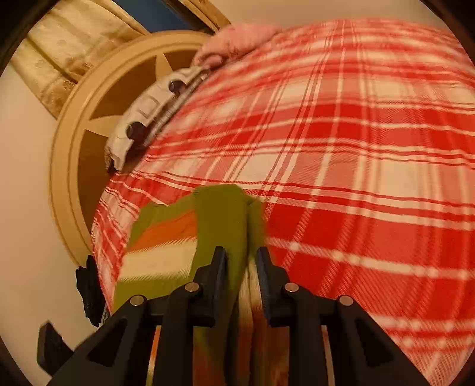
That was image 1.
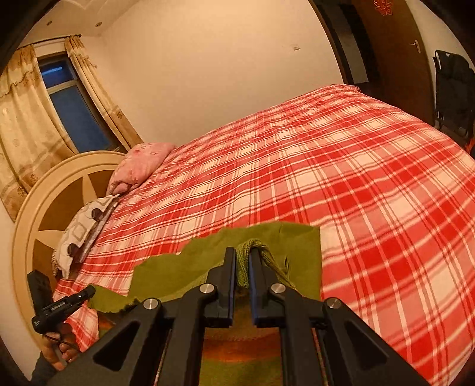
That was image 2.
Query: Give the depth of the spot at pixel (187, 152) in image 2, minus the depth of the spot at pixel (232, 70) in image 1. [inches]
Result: 20.1
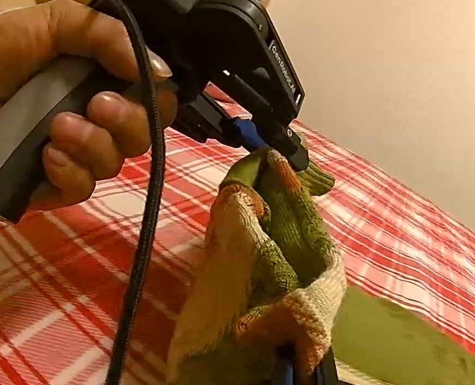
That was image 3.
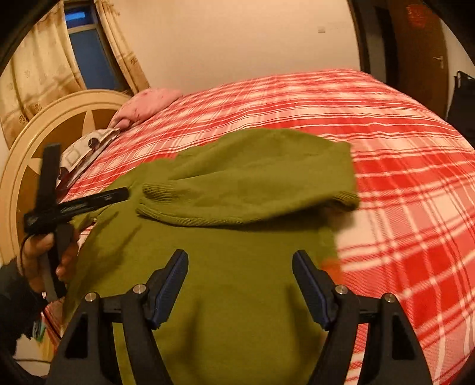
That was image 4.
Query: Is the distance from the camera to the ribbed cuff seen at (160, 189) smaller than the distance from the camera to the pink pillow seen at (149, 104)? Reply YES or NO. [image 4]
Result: YES
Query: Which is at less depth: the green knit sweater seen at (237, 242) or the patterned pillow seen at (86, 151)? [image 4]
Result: green knit sweater
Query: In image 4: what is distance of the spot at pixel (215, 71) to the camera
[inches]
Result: 61.0
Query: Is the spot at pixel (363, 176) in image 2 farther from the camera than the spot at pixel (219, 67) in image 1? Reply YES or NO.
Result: NO
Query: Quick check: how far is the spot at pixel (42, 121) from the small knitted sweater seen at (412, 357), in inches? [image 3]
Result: 10.9
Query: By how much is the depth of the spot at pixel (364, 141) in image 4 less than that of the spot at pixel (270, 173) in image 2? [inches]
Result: 8.6
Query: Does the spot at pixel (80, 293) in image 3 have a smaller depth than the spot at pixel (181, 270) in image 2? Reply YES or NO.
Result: YES
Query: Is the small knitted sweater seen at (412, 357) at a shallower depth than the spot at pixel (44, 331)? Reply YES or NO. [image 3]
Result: NO
